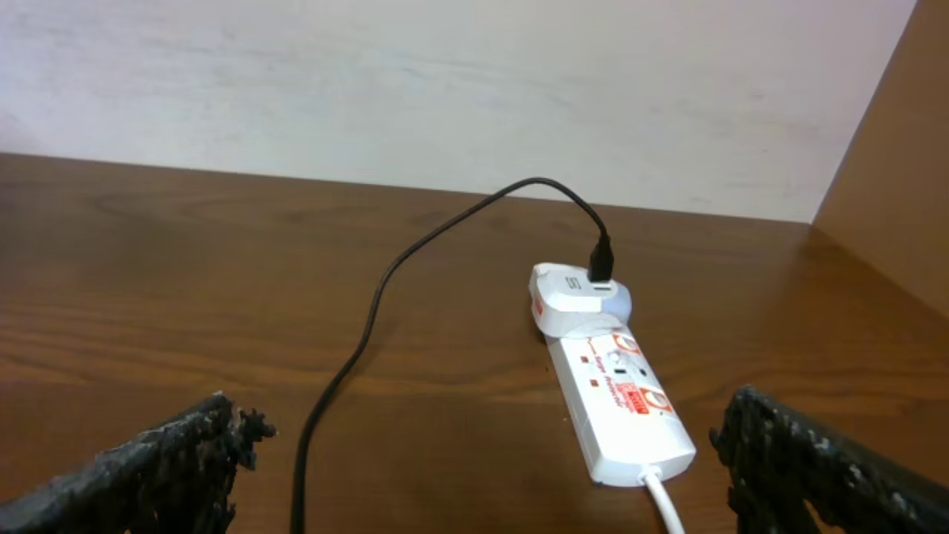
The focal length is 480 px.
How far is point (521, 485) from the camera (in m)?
0.273
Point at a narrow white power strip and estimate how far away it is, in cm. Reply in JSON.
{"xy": [638, 447], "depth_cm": 27.6}
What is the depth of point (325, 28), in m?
0.515
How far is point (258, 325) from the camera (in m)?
0.359
